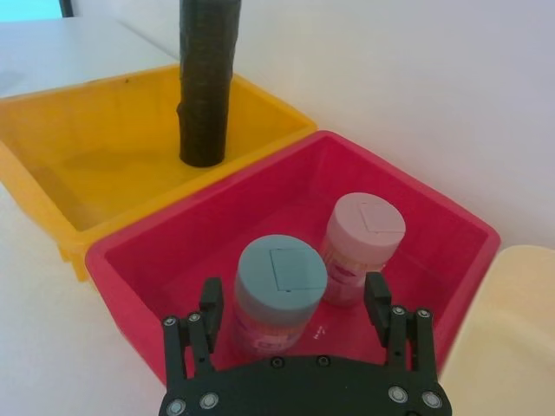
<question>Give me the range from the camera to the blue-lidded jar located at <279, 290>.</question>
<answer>17.2 cm.</answer>
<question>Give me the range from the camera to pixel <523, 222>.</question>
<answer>30.0 cm.</answer>
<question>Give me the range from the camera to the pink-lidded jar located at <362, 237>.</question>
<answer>21.2 cm.</answer>
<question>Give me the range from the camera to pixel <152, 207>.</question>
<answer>21.5 cm.</answer>
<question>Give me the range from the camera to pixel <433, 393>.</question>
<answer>10.0 cm.</answer>
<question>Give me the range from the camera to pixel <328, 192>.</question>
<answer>33.9 cm.</answer>
